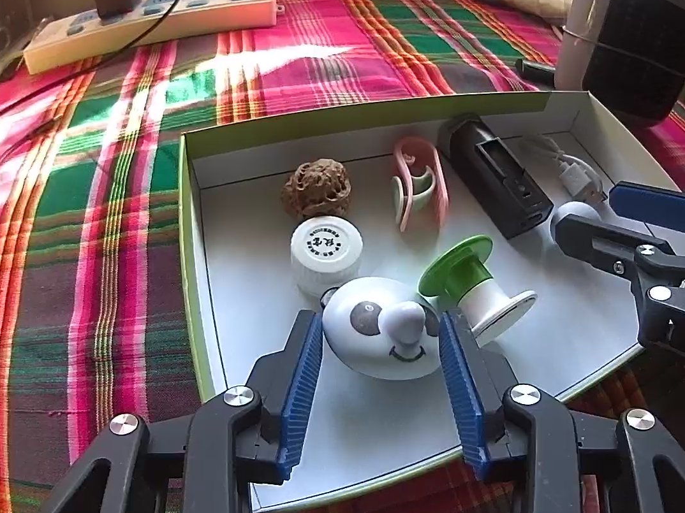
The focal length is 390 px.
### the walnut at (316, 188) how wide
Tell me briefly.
Somewhere near 1.1 inches.

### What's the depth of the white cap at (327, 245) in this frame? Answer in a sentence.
It's 5.7 inches away.

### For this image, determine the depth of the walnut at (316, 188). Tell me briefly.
5.9 inches or so.

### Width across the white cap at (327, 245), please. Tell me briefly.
The white cap at (327, 245): about 1.0 inches.

